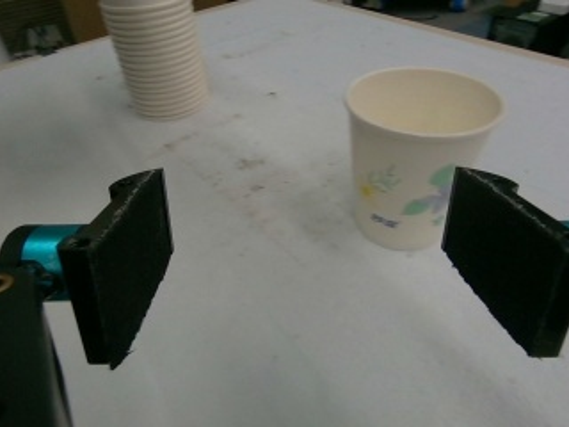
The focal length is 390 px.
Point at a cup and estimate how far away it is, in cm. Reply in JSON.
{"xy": [425, 111], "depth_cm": 21.5}
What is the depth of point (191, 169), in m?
0.29
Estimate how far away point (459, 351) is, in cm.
17.4
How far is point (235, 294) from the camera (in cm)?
20.4
